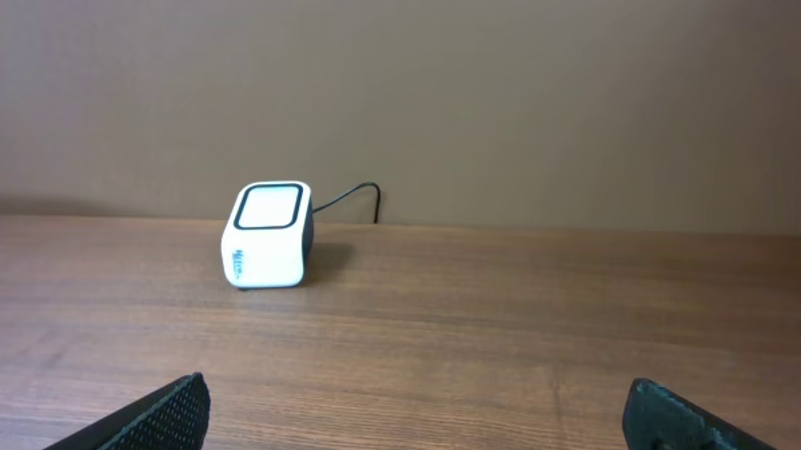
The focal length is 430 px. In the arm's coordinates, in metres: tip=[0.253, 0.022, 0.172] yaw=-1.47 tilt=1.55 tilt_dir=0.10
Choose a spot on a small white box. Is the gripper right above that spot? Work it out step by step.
Small white box: pixel (267, 238)
Spot straight below the gripper: below the image
Error right in the image ≈ -0.166 m
Error up in the image ≈ 0.354 m
Image right, in the arm's axes = (cos(yaw), sin(yaw)) = (cos(-1.47), sin(-1.47)) = (0.101, -0.995)
Image up, in the arm's axes = (-sin(yaw), cos(yaw)) = (0.995, 0.101)
Move = error right × image right + error up × image up = -0.166 × (0.101, -0.995) + 0.354 × (0.995, 0.101) = (0.335, 0.201) m
New position = tip + move = (0.253, 0.022) + (0.335, 0.201) = (0.588, 0.223) m
Length of the move = √(0.335² + 0.201²) = 0.391 m
Lined up (within 0.02 m)? 0.391 ≥ 0.02, so no
